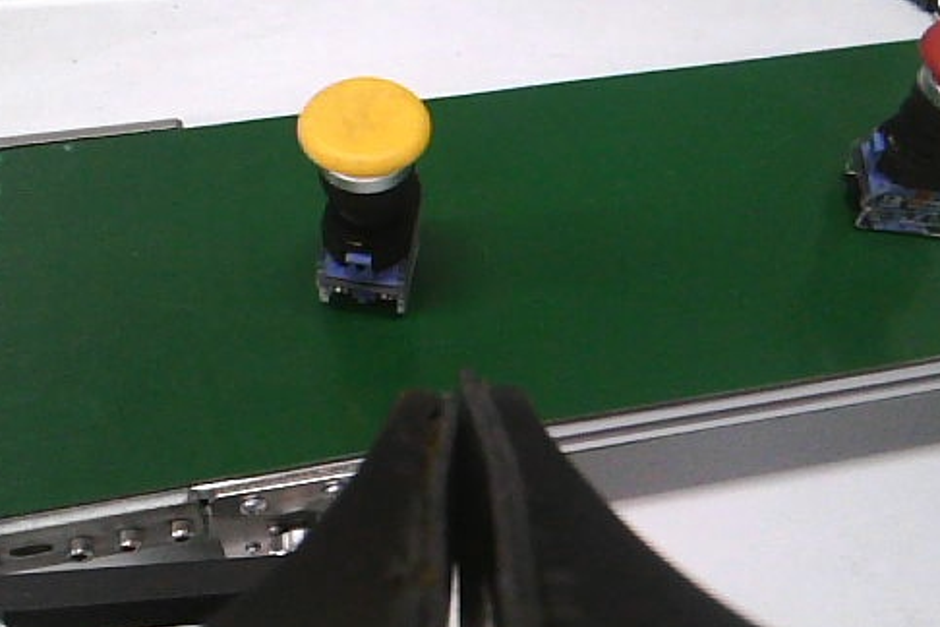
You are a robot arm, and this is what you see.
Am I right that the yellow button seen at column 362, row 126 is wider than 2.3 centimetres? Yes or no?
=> Yes.
